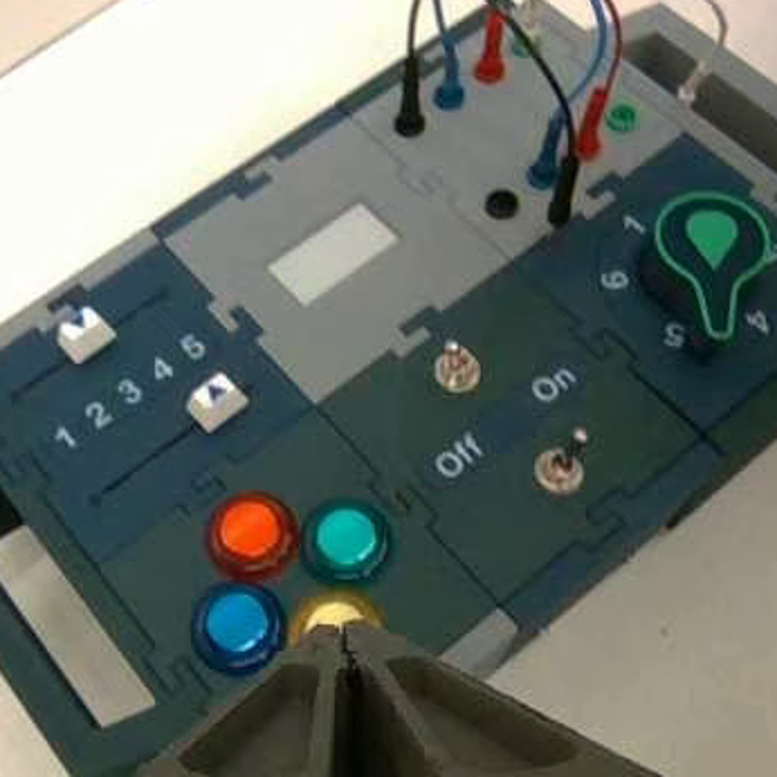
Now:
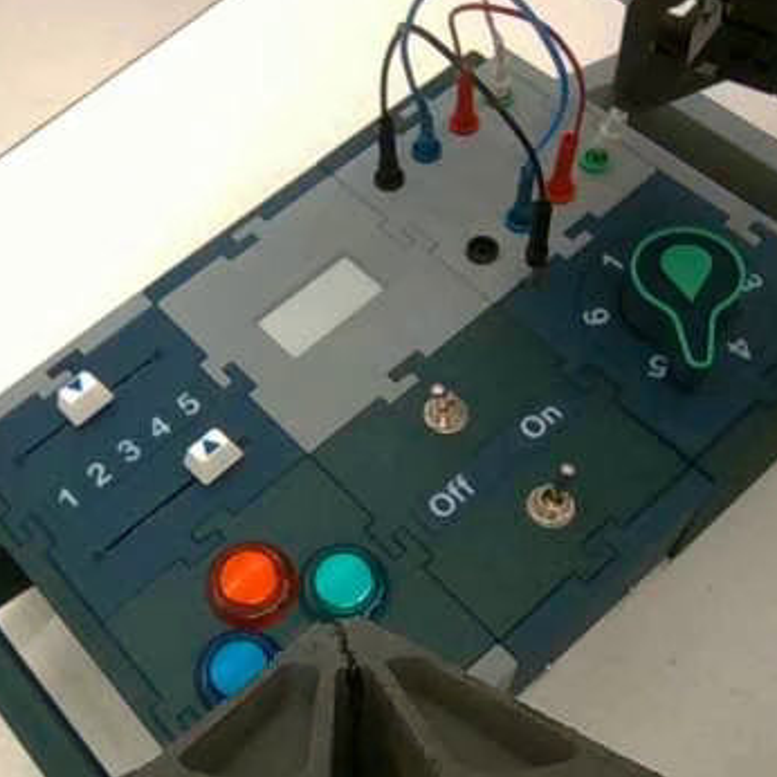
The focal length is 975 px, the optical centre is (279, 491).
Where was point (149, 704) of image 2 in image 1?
[142, 651]
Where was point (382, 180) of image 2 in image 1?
[402, 125]
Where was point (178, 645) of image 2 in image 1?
[174, 594]
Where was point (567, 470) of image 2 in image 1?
[578, 435]
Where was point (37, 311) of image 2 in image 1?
[33, 240]
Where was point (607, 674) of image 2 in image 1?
[601, 641]
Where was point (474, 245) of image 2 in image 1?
[494, 199]
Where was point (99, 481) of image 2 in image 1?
[98, 422]
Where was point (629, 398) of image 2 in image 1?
[644, 366]
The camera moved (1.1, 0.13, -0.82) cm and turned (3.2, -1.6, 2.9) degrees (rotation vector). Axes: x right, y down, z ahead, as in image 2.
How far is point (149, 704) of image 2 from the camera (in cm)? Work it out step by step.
Same point in image 1: (142, 651)
Lens distortion: small
Corrected for the turn = (142, 651) rotated by (-3.2, 1.6, -2.9) degrees = (178, 713)
Parallax in x = 178 - 149 = 29 px
Pixels from centre = 178 - 279 = -101 px
Depth = (focal length * move right - pixels from centre * move ahead) / parallax = (975 * 1.1 - (-101) * (-0.82)) / 29 = (1072.5 - 82.82) / 29 = 989.68 / 29 = 34.1 cm
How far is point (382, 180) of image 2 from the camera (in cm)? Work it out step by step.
Same point in image 1: (402, 125)
Lens distortion: small
Corrected for the turn = (402, 125) rotated by (-3.2, 1.6, -2.9) degrees = (410, 178)
Parallax in x = 410 - 382 = 28 px
Pixels from centre = 410 - 279 = 131 px
Depth = (focal length * move right - pixels from centre * move ahead) / parallax = (975 * 1.1 - 131 * (-0.82)) / 28 = (1072.5 - (-107.42)) / 28 = 1179.92 / 28 = 42.1 cm
